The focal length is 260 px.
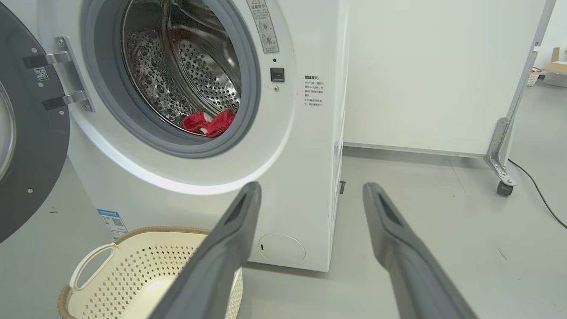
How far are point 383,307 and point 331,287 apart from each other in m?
0.111

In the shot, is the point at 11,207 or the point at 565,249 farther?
the point at 565,249

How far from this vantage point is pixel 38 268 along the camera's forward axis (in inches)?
25.70

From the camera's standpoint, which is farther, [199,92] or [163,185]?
[199,92]

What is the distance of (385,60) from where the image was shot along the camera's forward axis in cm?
84.2

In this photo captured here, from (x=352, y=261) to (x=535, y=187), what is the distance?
0.765m

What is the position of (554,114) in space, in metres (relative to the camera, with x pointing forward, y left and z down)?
(1.434, -1.645, -0.276)

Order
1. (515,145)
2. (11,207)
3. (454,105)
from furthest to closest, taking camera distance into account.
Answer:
1. (515,145)
2. (454,105)
3. (11,207)

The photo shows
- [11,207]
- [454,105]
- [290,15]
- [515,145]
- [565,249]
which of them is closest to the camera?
[290,15]

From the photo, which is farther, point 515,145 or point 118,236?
point 515,145

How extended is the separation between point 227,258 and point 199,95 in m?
0.800

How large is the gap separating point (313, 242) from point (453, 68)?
720 mm

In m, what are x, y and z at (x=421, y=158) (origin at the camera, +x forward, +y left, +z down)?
(1.049, -0.572, -0.003)

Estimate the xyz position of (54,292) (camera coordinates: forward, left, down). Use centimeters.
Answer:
(59.0, 51.3, 29.8)

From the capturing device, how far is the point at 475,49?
75.5 centimetres

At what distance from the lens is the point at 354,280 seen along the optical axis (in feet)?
1.870

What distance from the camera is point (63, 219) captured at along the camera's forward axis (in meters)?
0.816

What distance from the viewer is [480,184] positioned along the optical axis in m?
0.877

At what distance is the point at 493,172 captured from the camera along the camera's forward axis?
854 mm

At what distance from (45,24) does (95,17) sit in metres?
0.096

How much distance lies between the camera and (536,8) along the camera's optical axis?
659 millimetres

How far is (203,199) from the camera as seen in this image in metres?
0.531

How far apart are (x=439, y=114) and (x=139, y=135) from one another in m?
0.908
